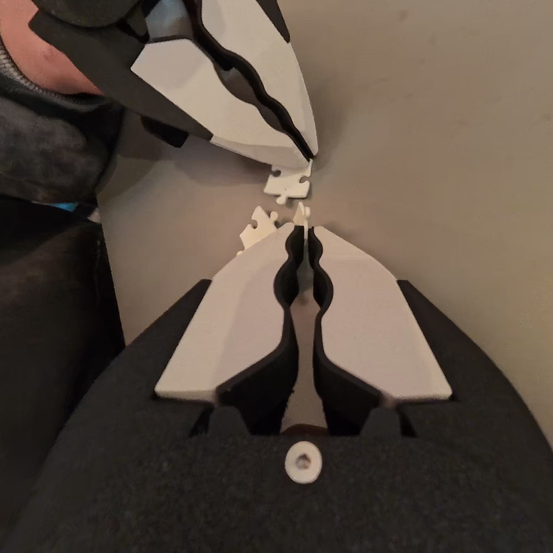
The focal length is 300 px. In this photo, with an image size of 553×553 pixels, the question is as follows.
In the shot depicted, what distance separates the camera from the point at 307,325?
6.50 inches

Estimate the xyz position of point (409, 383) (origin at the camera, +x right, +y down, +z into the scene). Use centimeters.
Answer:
(3.0, 2.3, 6.4)

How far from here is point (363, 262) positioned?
0.099 m

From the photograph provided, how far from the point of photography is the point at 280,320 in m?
0.082

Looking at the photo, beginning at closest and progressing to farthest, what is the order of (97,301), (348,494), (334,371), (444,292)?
(348,494)
(334,371)
(444,292)
(97,301)

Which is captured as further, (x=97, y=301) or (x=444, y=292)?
(x=97, y=301)

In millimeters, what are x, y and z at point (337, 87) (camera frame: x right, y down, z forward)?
(39, -116, 172)

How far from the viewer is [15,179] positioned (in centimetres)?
25.6

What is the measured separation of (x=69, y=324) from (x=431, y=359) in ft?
0.825

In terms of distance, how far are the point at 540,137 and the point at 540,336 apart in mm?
85

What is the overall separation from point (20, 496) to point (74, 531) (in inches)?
7.85

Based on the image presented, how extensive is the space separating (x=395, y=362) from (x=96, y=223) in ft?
1.202

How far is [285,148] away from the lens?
0.512 feet

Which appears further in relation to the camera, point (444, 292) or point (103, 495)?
point (444, 292)

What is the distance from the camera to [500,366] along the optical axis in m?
0.117

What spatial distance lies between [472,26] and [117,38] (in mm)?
167

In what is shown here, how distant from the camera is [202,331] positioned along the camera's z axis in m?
0.080

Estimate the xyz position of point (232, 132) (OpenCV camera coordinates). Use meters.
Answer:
(-0.020, -0.072, 0.146)

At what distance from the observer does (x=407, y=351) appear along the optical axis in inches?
2.80

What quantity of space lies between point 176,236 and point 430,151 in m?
0.178

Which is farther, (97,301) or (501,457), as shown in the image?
(97,301)

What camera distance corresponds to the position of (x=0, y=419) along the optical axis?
193 millimetres

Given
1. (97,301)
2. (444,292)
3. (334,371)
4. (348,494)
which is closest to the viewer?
(348,494)
